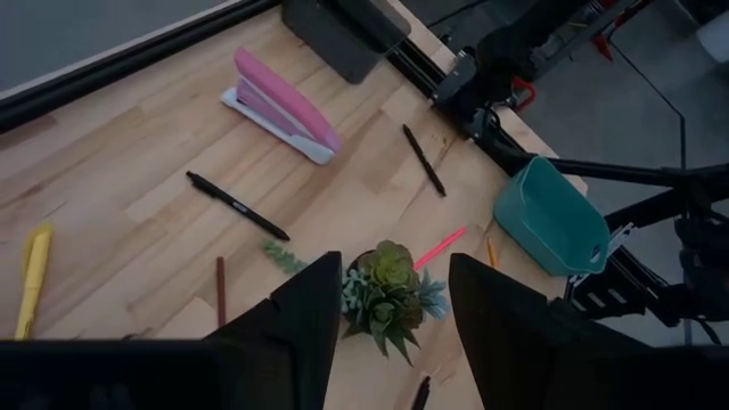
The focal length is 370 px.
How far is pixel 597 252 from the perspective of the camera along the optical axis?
0.656 metres

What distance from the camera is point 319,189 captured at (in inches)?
20.44

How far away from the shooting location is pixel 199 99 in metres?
0.488

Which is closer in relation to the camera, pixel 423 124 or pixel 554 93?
pixel 423 124

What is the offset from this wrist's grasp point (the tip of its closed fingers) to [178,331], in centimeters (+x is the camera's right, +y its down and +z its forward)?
(-20.1, 10.6, 26.1)

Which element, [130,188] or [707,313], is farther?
[707,313]

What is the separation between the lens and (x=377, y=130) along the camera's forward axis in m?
0.619

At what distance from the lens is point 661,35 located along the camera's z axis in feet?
15.880

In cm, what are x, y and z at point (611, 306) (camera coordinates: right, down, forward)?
(54.1, 21.8, 80.9)

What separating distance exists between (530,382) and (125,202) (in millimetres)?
443

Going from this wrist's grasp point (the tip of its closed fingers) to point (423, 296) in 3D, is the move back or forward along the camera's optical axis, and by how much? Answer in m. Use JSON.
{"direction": "forward", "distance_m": 0.303}

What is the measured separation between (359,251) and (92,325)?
0.302m

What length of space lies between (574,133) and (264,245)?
3.021m

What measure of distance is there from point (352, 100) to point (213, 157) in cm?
25.9

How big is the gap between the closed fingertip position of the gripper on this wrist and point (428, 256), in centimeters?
46.2

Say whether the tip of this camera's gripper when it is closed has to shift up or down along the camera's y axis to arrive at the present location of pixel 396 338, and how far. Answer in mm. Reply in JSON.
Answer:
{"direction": "down", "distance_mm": 119}

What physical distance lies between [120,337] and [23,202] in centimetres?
16.3

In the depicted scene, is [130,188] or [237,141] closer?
[130,188]

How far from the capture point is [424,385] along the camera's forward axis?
1.544 feet

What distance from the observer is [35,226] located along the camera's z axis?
352 mm

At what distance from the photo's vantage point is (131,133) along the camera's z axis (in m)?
0.428

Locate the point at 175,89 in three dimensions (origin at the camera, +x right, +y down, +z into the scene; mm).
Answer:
(-249, -155, 478)

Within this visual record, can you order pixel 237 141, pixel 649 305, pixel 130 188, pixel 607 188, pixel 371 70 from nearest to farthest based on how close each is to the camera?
pixel 130 188 → pixel 237 141 → pixel 371 70 → pixel 649 305 → pixel 607 188

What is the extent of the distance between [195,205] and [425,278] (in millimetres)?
282

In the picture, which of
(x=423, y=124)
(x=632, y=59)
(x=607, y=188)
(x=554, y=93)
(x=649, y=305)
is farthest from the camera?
(x=632, y=59)

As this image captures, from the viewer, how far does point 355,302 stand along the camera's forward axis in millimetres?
403

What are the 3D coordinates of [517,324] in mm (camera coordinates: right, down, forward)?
(28, 21, 68)
